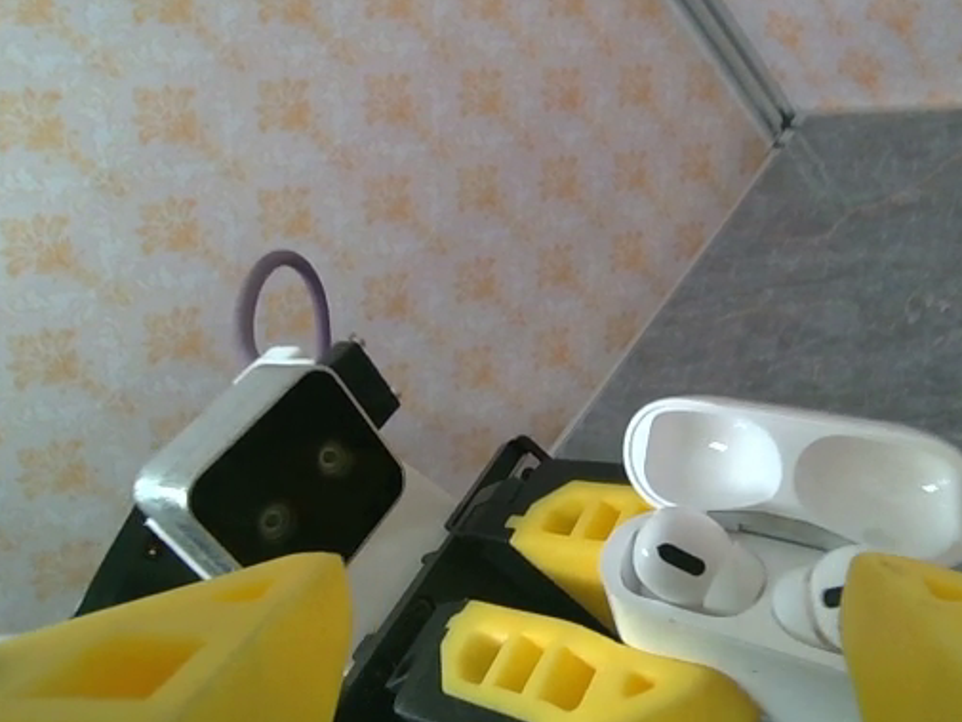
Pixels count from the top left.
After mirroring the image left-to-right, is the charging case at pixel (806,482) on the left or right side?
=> left
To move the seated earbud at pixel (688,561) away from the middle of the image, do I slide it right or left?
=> right
